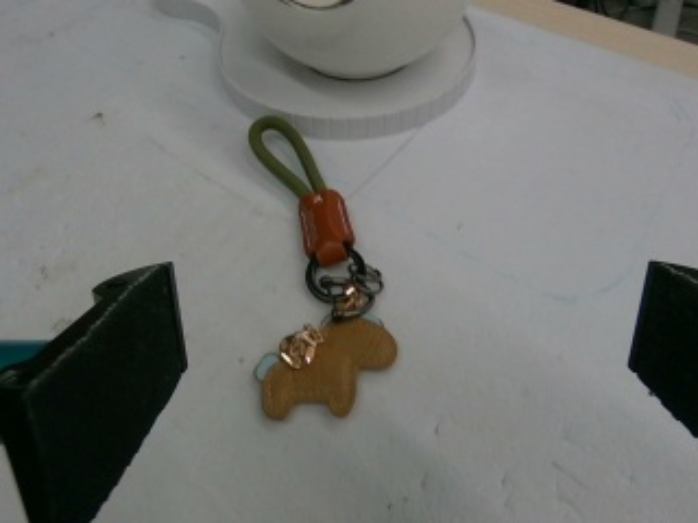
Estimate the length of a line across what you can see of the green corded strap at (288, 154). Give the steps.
Actual size ≈ 2.3 cm
Edges: (271, 170), (304, 142)
Size in pixels = sqrt((304 - 271)^2 + (170 - 142)^2) = 43 px
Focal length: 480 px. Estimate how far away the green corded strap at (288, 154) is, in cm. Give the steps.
Distance = focal length * actual size / size in pixels = 480 * 2.3 / 43 = 25.7 cm
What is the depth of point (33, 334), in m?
0.202
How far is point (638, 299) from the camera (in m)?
0.206
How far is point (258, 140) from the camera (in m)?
0.254
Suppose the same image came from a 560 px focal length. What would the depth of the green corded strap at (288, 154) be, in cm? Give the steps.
Distance = focal length * actual size / size in pixels = 560 * 2.3 / 43 = 30.0 cm
